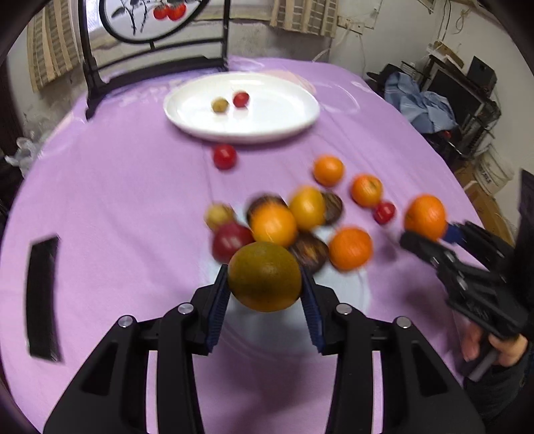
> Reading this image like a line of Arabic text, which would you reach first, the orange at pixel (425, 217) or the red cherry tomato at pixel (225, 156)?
the orange
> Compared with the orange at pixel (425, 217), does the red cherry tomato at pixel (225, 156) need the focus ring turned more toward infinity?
yes
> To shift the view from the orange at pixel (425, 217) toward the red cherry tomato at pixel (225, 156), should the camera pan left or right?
left
